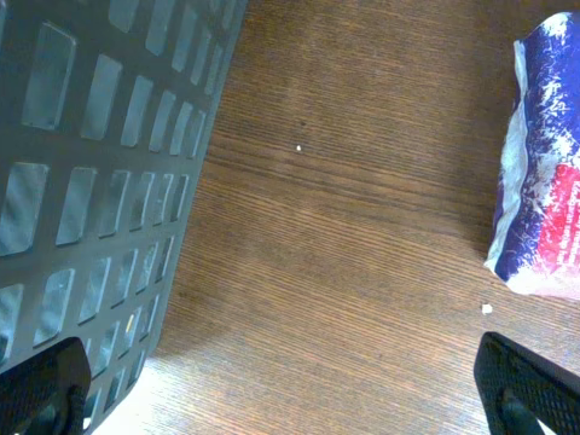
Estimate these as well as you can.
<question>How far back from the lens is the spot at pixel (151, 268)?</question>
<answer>The spot at pixel (151, 268) sits about 0.217 m away.</answer>
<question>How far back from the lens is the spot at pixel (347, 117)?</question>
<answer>The spot at pixel (347, 117) sits about 0.254 m away.</answer>
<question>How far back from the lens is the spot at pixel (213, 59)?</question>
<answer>The spot at pixel (213, 59) sits about 0.223 m away.</answer>
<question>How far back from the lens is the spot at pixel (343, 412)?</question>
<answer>The spot at pixel (343, 412) sits about 0.261 m away.</answer>
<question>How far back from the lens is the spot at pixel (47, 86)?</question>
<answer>The spot at pixel (47, 86) sits about 0.106 m away.</answer>
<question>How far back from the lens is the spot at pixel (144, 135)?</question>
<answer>The spot at pixel (144, 135) sits about 0.166 m away.</answer>
